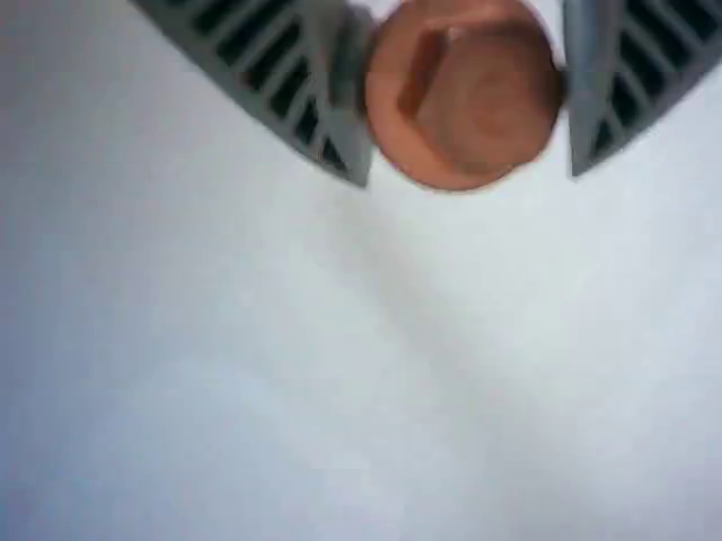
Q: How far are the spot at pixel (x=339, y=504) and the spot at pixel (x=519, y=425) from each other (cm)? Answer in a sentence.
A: A string stretched from the spot at pixel (x=339, y=504) to the spot at pixel (x=519, y=425) would measure 8.3 cm.
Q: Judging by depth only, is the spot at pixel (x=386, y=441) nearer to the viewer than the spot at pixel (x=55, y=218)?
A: no
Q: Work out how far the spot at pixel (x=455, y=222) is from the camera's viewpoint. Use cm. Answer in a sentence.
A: The camera sees the spot at pixel (x=455, y=222) at a depth of 17.1 cm.
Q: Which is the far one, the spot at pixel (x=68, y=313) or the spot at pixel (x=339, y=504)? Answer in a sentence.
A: When the spot at pixel (x=68, y=313) and the spot at pixel (x=339, y=504) are compared by camera distance, the farther is the spot at pixel (x=339, y=504).
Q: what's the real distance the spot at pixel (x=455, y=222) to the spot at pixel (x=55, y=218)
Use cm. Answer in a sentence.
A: The direct distance between the spot at pixel (x=455, y=222) and the spot at pixel (x=55, y=218) works out to 12.9 cm.
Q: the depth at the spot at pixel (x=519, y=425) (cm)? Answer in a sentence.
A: In this image, the depth of the spot at pixel (x=519, y=425) is roughly 20.5 cm.
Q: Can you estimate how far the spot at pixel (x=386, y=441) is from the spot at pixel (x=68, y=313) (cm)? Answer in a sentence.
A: The distance separating the spot at pixel (x=68, y=313) and the spot at pixel (x=386, y=441) is roughly 12.8 cm.
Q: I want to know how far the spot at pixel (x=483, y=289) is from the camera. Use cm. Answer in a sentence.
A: The spot at pixel (x=483, y=289) sits 18.2 cm from the camera.
